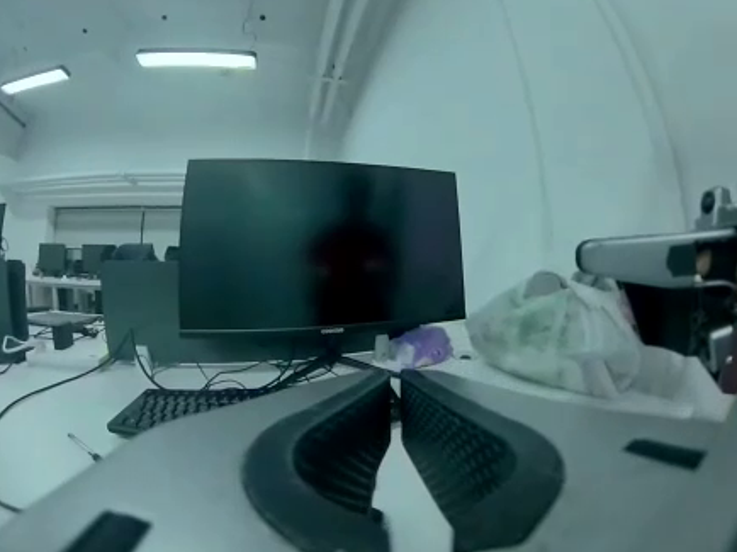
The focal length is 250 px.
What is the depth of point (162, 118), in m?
2.430
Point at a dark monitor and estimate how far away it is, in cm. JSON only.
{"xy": [320, 250], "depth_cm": 50.4}
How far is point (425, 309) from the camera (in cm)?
55.6
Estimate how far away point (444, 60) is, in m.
1.017
